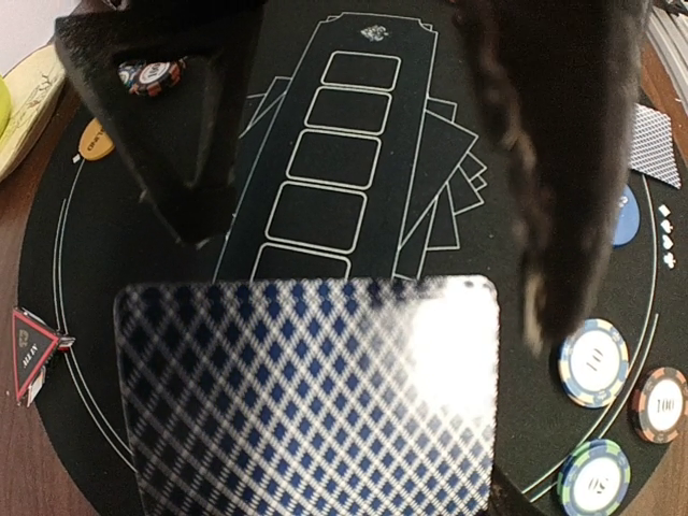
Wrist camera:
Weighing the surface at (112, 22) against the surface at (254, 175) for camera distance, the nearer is the surface at (112, 22).
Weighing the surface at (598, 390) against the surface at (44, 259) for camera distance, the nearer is the surface at (598, 390).
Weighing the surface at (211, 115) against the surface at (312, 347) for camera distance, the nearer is the surface at (312, 347).
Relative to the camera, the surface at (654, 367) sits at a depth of 14.0 cm.
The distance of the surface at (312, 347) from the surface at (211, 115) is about 8.4 cm.
